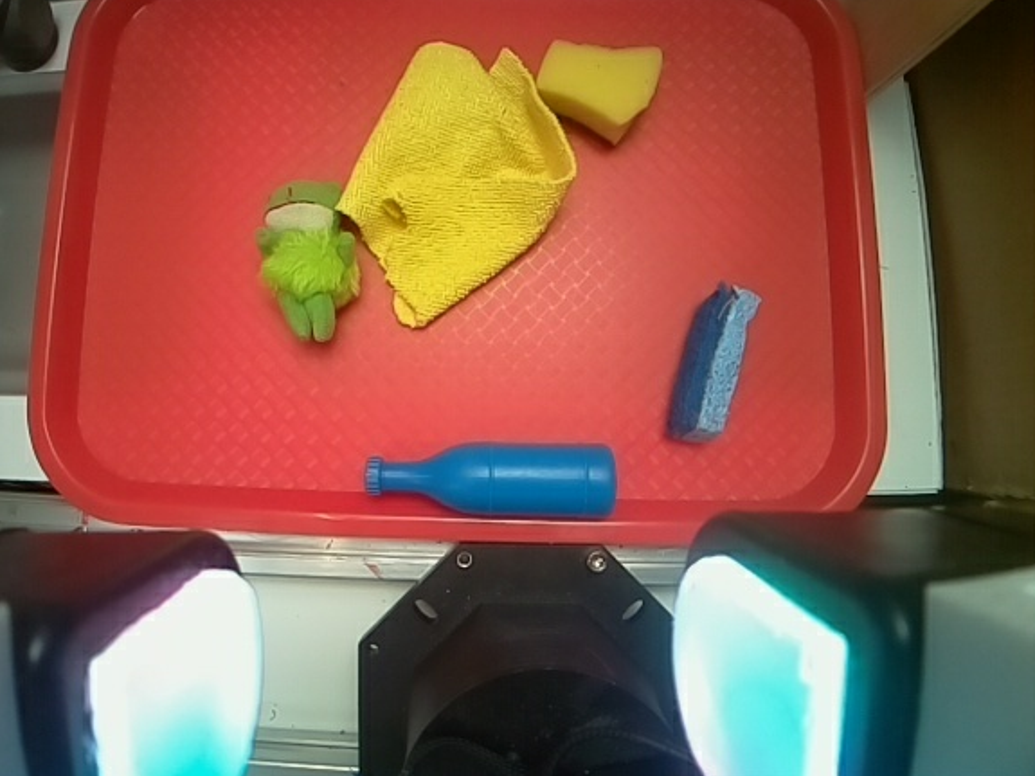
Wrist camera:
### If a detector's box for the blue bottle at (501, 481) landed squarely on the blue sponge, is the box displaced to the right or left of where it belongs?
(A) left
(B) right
B

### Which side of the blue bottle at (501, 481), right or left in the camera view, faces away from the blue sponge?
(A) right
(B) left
B

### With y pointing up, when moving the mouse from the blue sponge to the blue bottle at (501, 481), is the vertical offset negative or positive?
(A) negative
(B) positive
A

